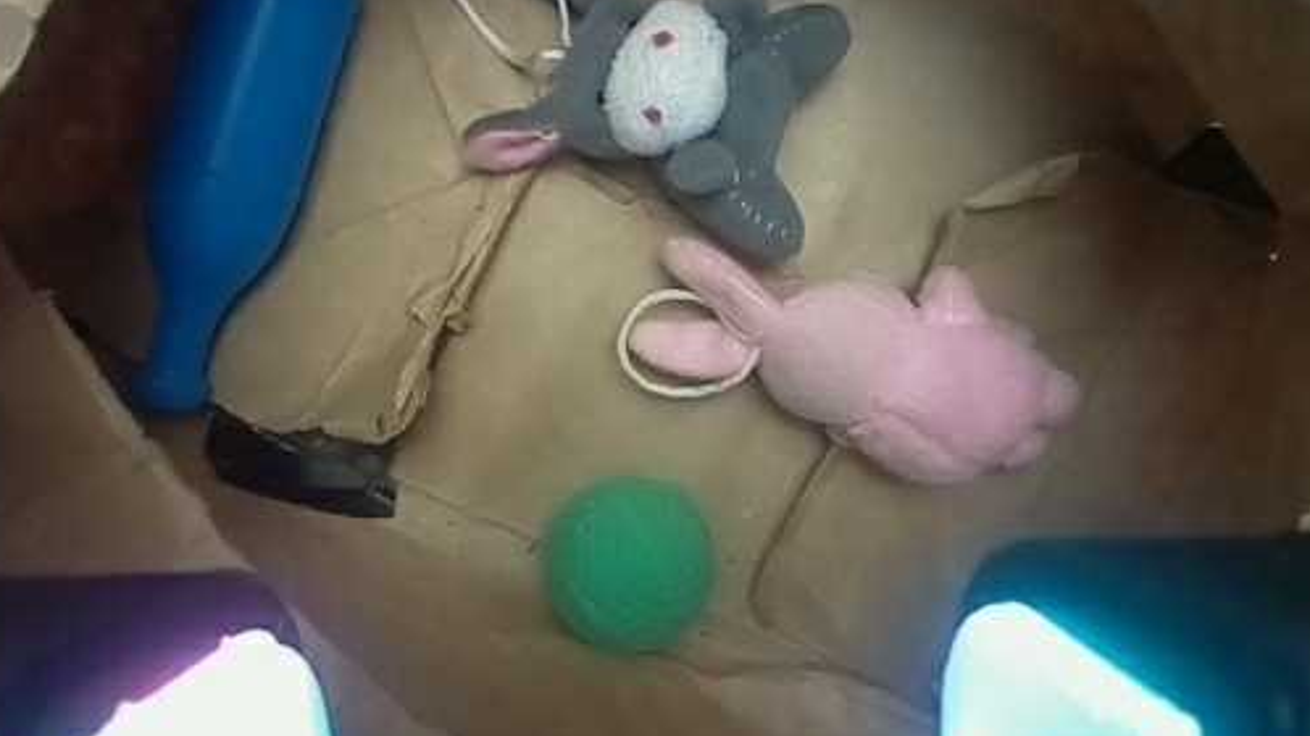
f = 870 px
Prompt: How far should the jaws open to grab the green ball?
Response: ~0.040 m

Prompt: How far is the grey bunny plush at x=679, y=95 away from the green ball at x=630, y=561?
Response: ~0.103 m

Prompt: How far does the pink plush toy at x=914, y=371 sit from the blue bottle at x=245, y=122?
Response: ~0.159 m

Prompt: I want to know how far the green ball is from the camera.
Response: ~0.196 m

